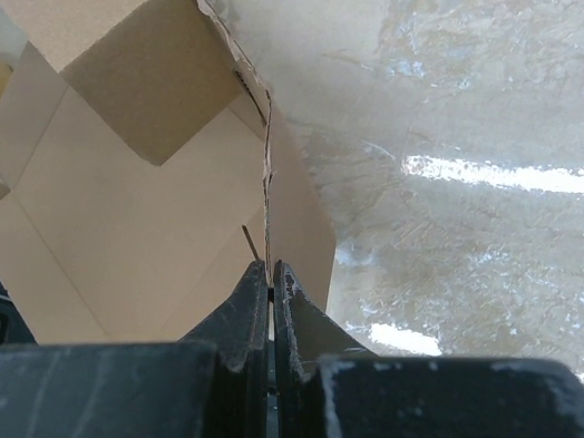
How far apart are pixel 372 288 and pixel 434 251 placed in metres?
0.052

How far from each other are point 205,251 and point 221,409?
33.8 centimetres

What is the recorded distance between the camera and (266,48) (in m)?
0.375

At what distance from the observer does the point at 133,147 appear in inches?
7.44

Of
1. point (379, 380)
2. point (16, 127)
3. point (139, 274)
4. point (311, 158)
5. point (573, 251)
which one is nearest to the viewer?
point (379, 380)

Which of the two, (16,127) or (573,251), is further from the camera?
(16,127)

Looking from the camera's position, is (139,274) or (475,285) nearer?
(475,285)

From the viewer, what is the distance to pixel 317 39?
359 millimetres

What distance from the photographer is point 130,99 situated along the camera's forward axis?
0.173m

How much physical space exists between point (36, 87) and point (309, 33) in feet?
0.987

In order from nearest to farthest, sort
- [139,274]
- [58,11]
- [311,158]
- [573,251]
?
[58,11] < [573,251] < [311,158] < [139,274]

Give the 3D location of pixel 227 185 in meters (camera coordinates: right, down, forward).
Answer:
(-0.054, -0.028, 0.369)

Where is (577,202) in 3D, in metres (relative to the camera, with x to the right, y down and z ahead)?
(0.185, -0.011, 0.288)

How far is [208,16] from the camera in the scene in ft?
0.546

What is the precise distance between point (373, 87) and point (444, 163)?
0.080 meters

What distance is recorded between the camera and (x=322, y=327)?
0.089 meters

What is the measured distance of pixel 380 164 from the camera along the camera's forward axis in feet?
1.096

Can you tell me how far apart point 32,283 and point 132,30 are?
0.356 meters

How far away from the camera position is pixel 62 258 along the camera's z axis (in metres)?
0.427

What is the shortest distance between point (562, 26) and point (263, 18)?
0.226m

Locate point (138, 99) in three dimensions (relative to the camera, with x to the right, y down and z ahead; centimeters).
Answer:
(-6.3, -4.9, 17.6)

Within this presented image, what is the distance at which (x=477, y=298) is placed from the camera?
1.001 ft

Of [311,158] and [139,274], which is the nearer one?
[311,158]
